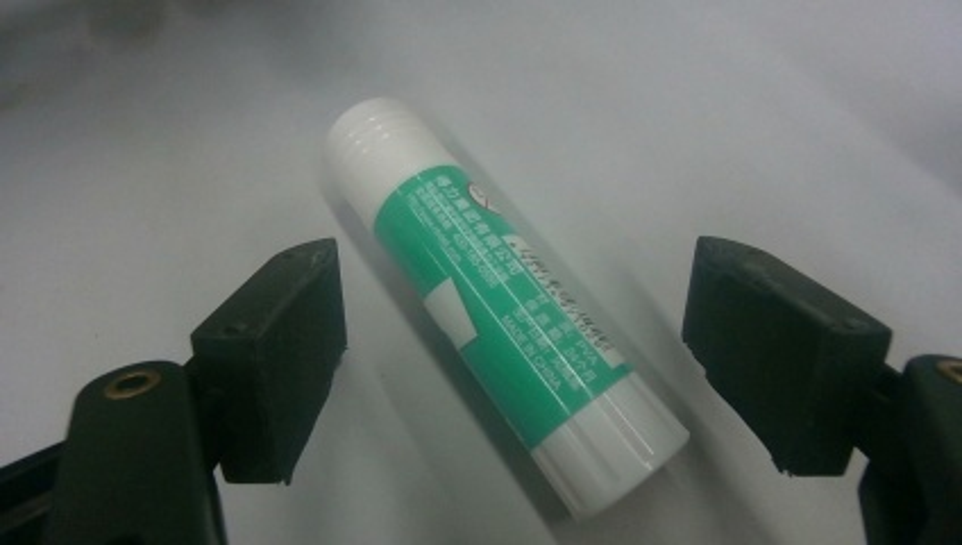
Question: Width across the green glue stick at (600, 432), please.
[A] 4.6 in
[B] 2.7 in
[C] 0.9 in
[D] 1.6 in
Answer: [C] 0.9 in

Question: Give an estimate of the overall length of the green glue stick at (600, 432).
[A] 1.0 in
[B] 1.5 in
[C] 2.3 in
[D] 3.6 in
Answer: [D] 3.6 in

Question: Can you tell how far the green glue stick at (600, 432) is from the camera?
[A] 3.1 in
[B] 7.0 in
[C] 4.7 in
[D] 2.1 in
Answer: [A] 3.1 in

